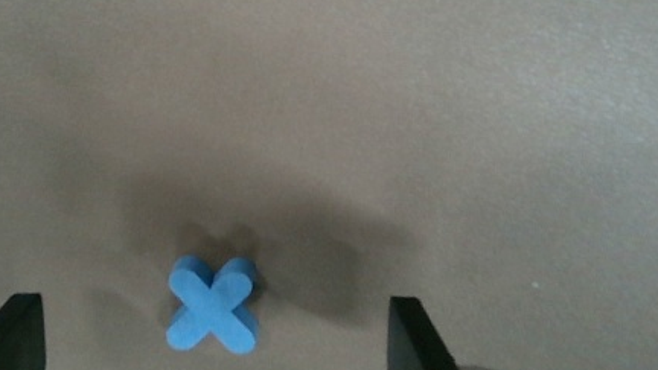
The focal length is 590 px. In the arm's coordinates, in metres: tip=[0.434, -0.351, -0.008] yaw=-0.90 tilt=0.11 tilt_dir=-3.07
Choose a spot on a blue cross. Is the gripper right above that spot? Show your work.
Blue cross: pixel (210, 303)
Going straight down, the gripper lands at: (216, 330)
Error right in the picture ≈ -0.001 m
Error up in the picture ≈ 0.012 m
Picture right, in the arm's axes = (cos(yaw), sin(yaw)) = (cos(-0.90), sin(-0.90)) = (0.622, -0.783)
Picture up, in the arm's axes = (-sin(yaw), cos(yaw)) = (0.783, 0.622)
Move = error right · picture right + error up · picture up = -0.001 · (0.622, -0.783) + 0.012 · (0.783, 0.622) = (0.009, 0.008) m
Target = tip + move = (0.434, -0.351) + (0.009, 0.008) = (0.443, -0.343) m
Distance to move = √(0.009² + 0.008²) = 0.012 m
Lined up (within 0.02 m)? 0.012 < 0.02, so yes
